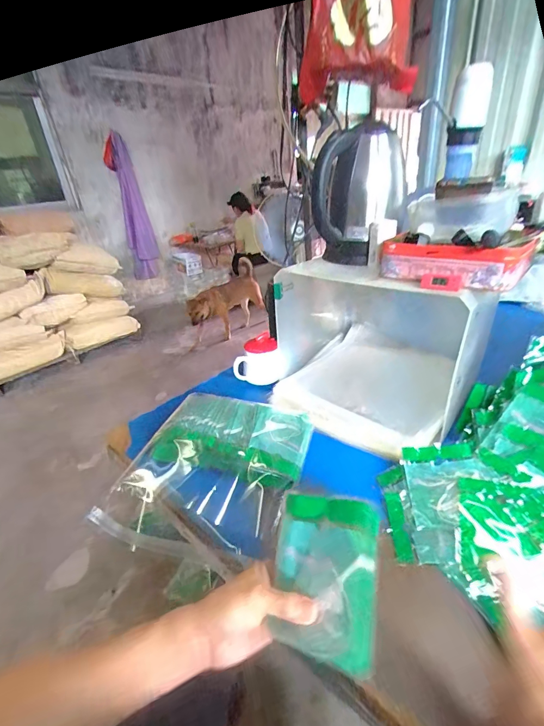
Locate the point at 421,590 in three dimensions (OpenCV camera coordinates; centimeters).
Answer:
(18.0, 27.3, 41.2)

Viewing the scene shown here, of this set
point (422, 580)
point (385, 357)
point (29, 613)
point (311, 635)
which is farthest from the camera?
point (29, 613)

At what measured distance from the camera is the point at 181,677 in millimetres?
333

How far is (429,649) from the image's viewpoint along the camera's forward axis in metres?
0.366

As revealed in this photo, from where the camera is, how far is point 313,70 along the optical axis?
0.663 m

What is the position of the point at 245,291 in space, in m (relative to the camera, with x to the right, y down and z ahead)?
(-0.210, -0.570, 2.731)

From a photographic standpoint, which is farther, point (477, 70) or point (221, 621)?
point (477, 70)

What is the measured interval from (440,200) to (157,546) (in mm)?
680

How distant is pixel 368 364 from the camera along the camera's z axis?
870 mm

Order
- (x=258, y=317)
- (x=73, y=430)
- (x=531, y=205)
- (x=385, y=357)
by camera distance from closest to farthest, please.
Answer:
1. (x=385, y=357)
2. (x=531, y=205)
3. (x=73, y=430)
4. (x=258, y=317)

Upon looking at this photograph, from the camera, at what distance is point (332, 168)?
1.892 ft

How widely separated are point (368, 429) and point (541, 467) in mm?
258

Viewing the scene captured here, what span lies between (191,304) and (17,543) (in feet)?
5.092

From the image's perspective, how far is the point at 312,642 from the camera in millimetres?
312

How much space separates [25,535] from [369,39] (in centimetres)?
183.9

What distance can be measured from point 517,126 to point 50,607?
2.162 meters

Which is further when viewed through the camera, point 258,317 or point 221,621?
point 258,317

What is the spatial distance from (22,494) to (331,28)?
194.5 cm

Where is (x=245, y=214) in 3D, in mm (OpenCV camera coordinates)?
(-201, -1131, 2605)

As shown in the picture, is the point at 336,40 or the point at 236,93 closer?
the point at 336,40

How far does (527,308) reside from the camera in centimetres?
102.9

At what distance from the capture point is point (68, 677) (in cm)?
32.6

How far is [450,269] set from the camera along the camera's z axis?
49.8cm
